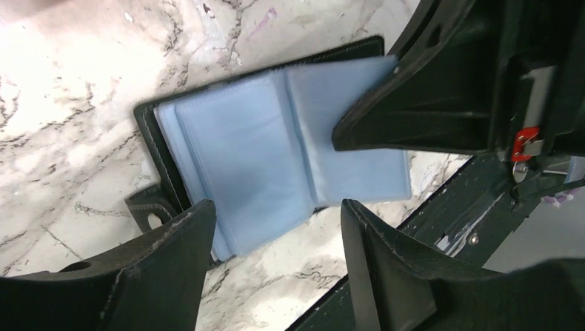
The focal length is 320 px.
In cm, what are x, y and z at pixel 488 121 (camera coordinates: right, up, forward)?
(8.6, 1.9, 13.9)

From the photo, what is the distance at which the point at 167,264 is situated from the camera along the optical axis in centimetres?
8.9

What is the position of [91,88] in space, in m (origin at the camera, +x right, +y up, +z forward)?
(-0.095, 0.036, 0.151)

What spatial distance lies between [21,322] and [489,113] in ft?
0.525

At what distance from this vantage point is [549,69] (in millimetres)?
111

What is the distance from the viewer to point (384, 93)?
0.491ft

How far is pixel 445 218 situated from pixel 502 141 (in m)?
0.187

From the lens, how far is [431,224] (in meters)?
0.299

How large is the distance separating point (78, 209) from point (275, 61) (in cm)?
13.2

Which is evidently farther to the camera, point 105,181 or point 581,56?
point 105,181

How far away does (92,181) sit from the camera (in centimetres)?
15.7

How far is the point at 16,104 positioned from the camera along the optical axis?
138 millimetres

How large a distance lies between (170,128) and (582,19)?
163mm

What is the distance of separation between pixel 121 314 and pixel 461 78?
144 mm

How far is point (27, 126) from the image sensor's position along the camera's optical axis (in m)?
0.141

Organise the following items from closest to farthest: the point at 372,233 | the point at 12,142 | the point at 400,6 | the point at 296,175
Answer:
the point at 372,233 → the point at 12,142 → the point at 296,175 → the point at 400,6

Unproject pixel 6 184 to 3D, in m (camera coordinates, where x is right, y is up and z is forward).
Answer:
(-0.126, -0.009, 0.141)

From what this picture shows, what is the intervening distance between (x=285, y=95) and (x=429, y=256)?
0.410 feet

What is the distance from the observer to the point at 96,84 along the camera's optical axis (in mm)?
152

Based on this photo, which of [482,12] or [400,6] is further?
[400,6]

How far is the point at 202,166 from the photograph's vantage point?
16.8 cm

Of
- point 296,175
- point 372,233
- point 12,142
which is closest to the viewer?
point 372,233

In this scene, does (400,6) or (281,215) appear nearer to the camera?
(281,215)
